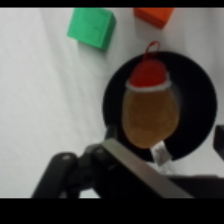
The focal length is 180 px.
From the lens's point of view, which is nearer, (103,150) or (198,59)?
(103,150)

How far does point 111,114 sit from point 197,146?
0.481 feet

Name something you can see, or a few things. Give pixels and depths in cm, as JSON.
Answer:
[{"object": "small round matte black bowl", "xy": [198, 97], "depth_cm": 29.3}]

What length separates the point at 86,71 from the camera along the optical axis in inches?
13.42

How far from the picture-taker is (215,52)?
29.9cm

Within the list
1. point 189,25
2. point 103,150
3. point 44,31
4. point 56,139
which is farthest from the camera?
point 56,139

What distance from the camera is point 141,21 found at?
0.307m

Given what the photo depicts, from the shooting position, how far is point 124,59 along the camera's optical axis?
326 mm

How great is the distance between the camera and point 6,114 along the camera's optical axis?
1.254ft

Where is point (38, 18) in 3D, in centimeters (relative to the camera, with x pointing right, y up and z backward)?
(-12.9, 16.5, -33.2)

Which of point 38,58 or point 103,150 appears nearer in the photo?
point 103,150

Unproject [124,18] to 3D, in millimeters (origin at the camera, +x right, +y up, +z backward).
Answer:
(22, 161, -310)

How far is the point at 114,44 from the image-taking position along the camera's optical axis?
322 mm

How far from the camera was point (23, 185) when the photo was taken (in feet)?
1.359

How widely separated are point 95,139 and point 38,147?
0.120 metres

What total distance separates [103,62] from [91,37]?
0.208 ft

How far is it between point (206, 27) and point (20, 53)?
0.335 meters

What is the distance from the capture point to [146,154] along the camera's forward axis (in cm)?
30.5
